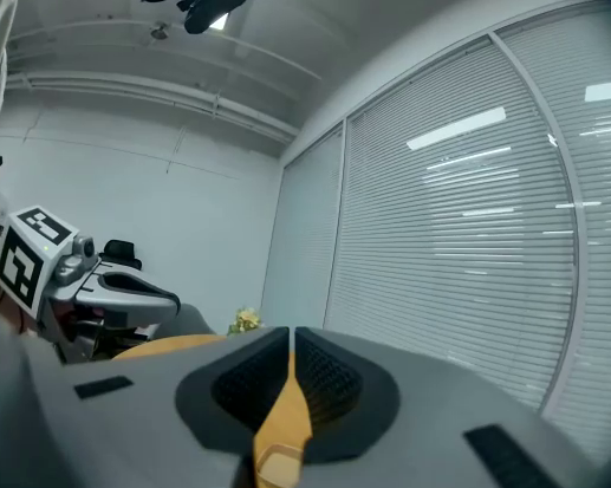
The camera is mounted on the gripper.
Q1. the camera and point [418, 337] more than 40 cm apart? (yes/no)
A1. Yes.

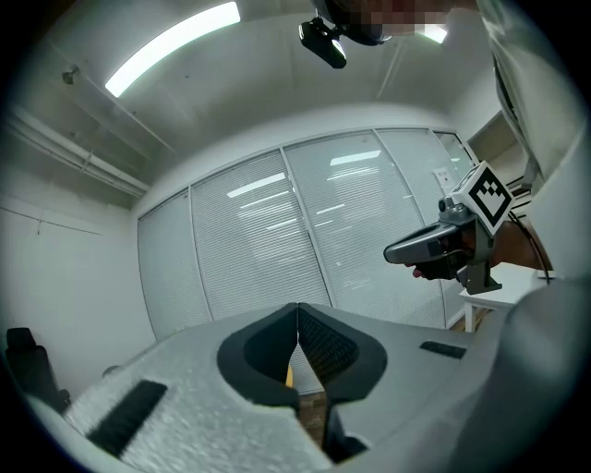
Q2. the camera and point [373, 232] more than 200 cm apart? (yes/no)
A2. No.

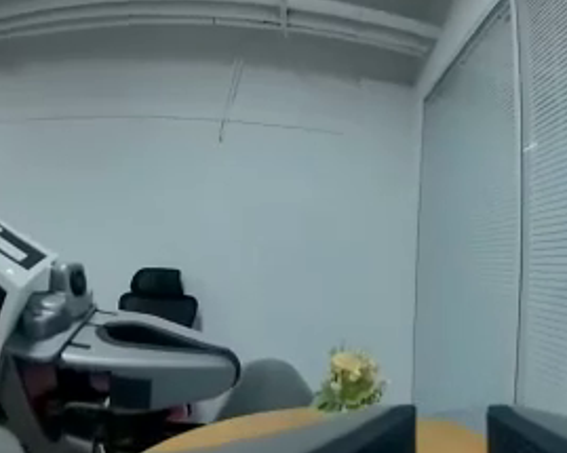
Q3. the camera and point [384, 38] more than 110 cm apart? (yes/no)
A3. Yes.

